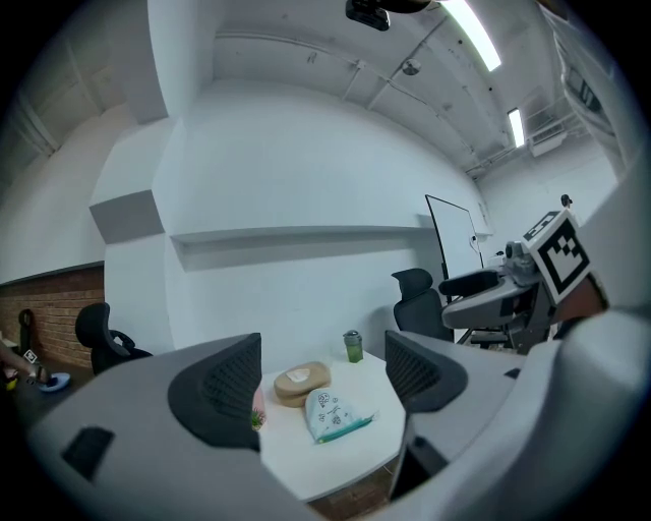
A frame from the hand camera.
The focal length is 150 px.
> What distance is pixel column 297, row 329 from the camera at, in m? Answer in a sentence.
Pixel column 297, row 329 sits 0.806 m from the camera.
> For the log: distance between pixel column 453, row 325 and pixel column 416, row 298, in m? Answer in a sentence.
A string stretched from pixel column 453, row 325 to pixel column 416, row 298 would measure 0.762 m.
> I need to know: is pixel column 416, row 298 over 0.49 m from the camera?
Yep
